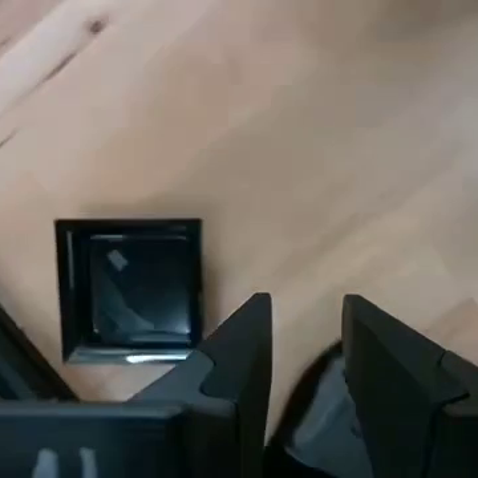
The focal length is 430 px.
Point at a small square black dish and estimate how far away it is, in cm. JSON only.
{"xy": [130, 271], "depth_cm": 18.8}
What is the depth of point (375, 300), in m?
0.192
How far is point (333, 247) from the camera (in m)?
0.190
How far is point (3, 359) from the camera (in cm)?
19.0
